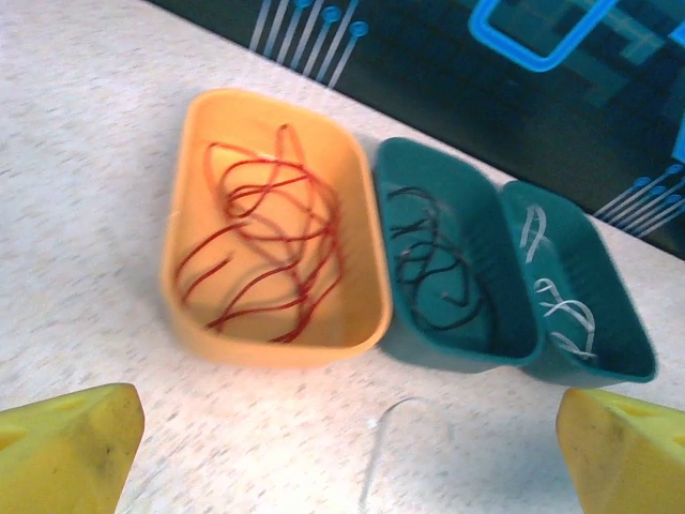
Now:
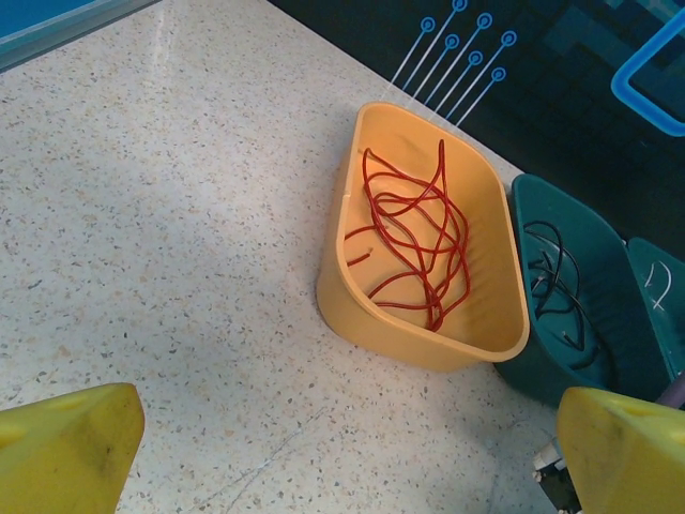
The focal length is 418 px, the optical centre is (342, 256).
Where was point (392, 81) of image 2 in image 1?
[250, 49]
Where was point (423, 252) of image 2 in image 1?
[290, 241]
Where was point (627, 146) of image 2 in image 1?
[498, 86]
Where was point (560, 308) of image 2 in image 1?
[444, 266]
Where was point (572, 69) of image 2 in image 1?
[429, 15]
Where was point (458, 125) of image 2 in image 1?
[331, 87]
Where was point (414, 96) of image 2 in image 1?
[278, 62]
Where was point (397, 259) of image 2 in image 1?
[260, 257]
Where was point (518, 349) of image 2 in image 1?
[377, 336]
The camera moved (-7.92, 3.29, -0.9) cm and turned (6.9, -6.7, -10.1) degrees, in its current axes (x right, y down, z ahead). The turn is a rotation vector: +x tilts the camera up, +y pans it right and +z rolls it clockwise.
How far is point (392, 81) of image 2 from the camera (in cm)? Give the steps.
In image 1: (250, 49)
Lens distortion: small
Without the rotation = (250, 49) rotated by (-6.9, 6.7, 10.1) degrees = (334, 103)
Parallax in x = 334 - 392 = -58 px
Pixels from centre = 334 - 342 = -8 px
Depth = (focal length * move right - pixels from centre * move ahead) / parallax = (418 * (-7.92) - (-8) * (-0.9)) / (-58) = (-3310.56 - 7.2) / (-58) = -3317.76 / (-58) = 57.2 cm
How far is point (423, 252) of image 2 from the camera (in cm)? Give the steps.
In image 1: (290, 241)
Lens distortion: small
Without the rotation = (290, 241) rotated by (-6.9, 6.7, 10.1) degrees = (338, 287)
Parallax in x = 338 - 423 = -85 px
Pixels from centre = 338 - 342 = -4 px
Depth = (focal length * move right - pixels from centre * move ahead) / parallax = (418 * (-7.92) - (-4) * (-0.9)) / (-85) = (-3310.56 - 3.6) / (-85) = -3314.16 / (-85) = 39.0 cm
